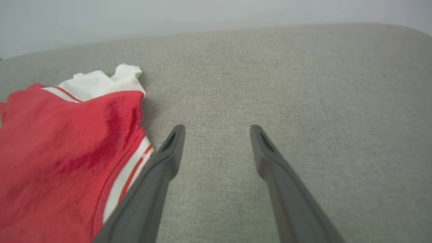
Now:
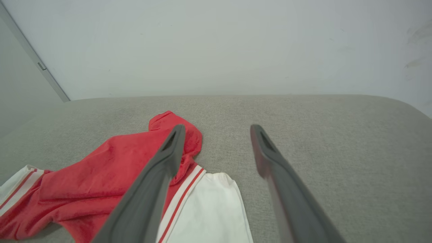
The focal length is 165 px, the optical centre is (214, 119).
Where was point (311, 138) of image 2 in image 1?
[303, 99]
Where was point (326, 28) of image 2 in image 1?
out of view
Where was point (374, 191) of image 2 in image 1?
[386, 180]
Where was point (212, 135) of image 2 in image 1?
[162, 104]
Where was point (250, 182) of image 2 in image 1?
[213, 179]
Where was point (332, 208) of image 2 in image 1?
[328, 212]
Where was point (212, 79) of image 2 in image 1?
[170, 9]
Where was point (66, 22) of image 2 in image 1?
out of view
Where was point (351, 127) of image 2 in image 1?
[360, 76]
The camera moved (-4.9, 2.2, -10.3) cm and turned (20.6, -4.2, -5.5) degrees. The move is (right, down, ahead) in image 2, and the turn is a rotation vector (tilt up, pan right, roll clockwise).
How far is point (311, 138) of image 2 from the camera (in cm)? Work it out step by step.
Same point in image 1: (303, 99)
Lens distortion: small
Corrected for the turn = (303, 99) rotated by (-20.6, 4.2, 5.5) degrees = (321, 170)
Parallax in y = 170 - 138 = 32 px
Pixels from centre = 170 - 119 = 51 px
Depth = (focal length × move down - pixels from centre × move ahead) / parallax = (165 × 2.2 - 51 × (-10.3)) / 32 = (363 - (-525.3)) / 32 = 888.3 / 32 = 27.8 cm
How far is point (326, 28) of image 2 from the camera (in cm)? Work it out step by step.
Same point in image 1: out of view, so can't triangulate
Estimated depth ≈ 44.8 cm
